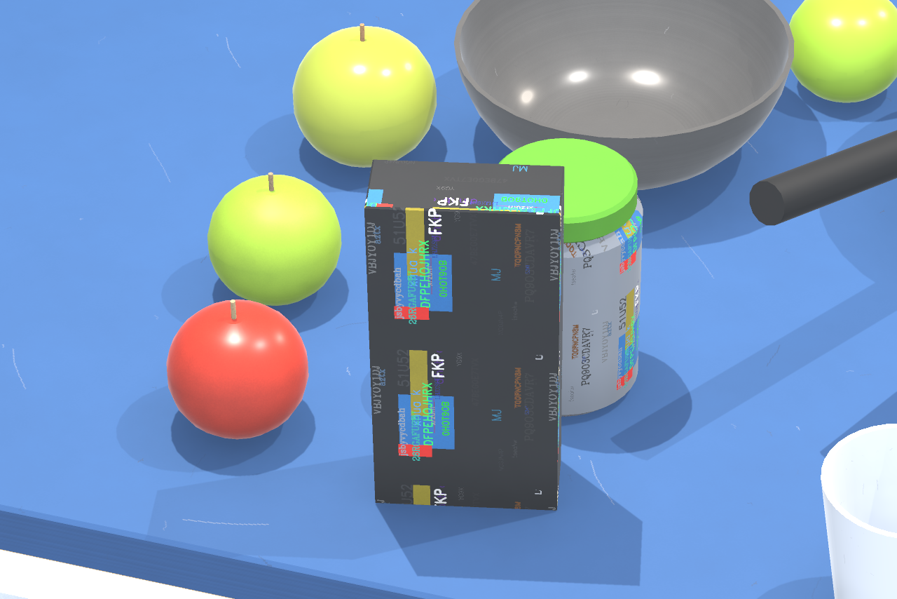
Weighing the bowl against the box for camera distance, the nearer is the box.
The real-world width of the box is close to 0.09 metres.
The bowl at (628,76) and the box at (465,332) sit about 0.38 metres from each other.
